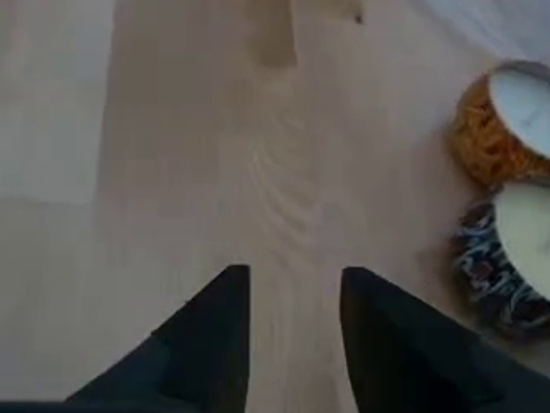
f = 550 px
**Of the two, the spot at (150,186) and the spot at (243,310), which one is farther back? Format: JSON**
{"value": "spot at (150,186)"}

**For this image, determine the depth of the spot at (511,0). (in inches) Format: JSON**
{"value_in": 13.5}

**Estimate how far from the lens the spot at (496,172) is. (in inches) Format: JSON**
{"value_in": 9.4}

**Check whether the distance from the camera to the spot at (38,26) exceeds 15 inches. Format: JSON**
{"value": false}

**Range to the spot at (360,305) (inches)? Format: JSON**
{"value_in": 3.7}

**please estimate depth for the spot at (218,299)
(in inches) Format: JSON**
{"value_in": 3.4}

